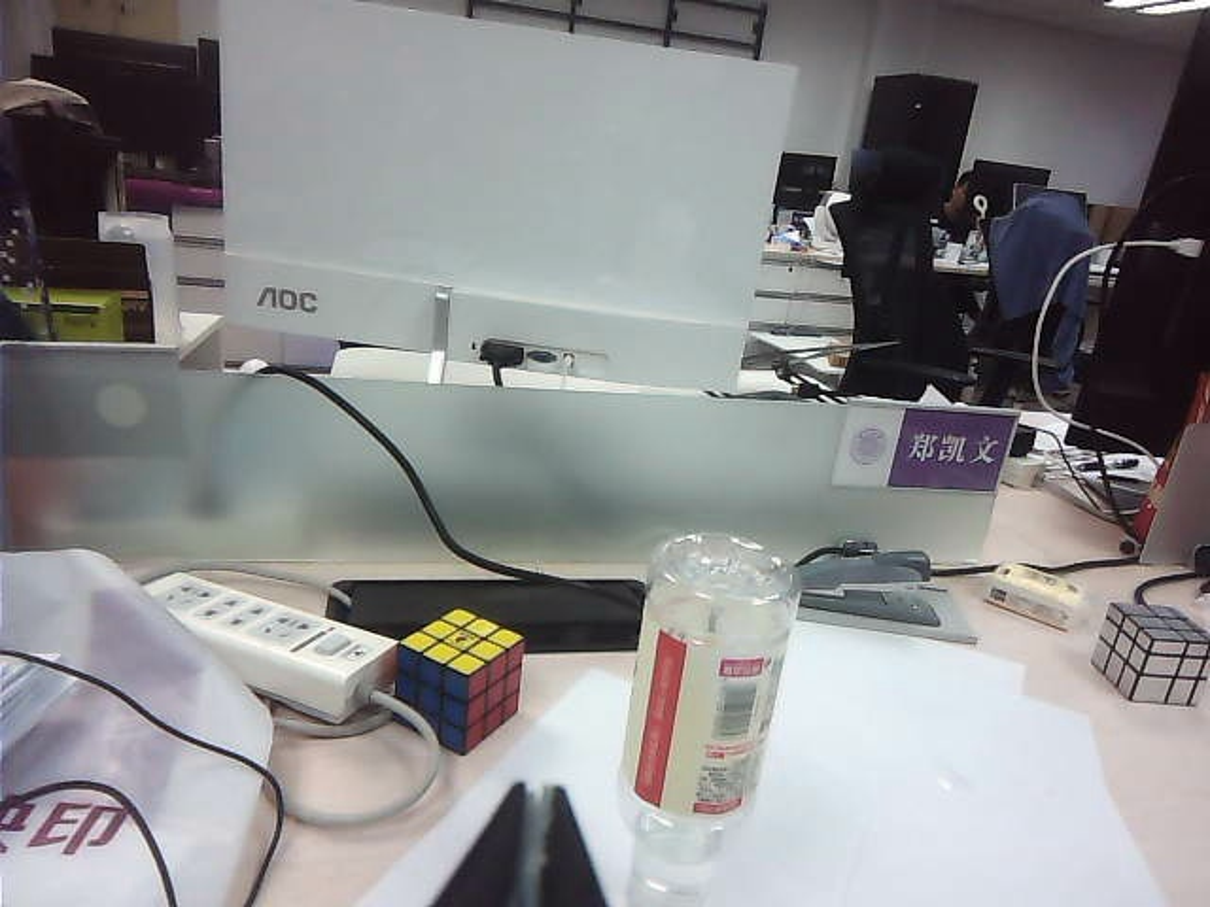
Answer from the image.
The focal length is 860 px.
camera-relative depth of the bottle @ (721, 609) versus the colored puzzle cube @ (460, 662): farther or closer?
closer
Quick one: is the bottle farther from the lens than the power strip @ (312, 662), or closer?
closer
Is a gripper opening of 150 millimeters too small to fit around the colored puzzle cube @ (460, 662)? Write 1 for yes and 0 for no.
0
To reach the power strip, does the bottle need to go left or right, judging by the image?
left
The bottle stays where it is. Does the colored puzzle cube @ (460, 662) need to be moved left or right to reach it?
right
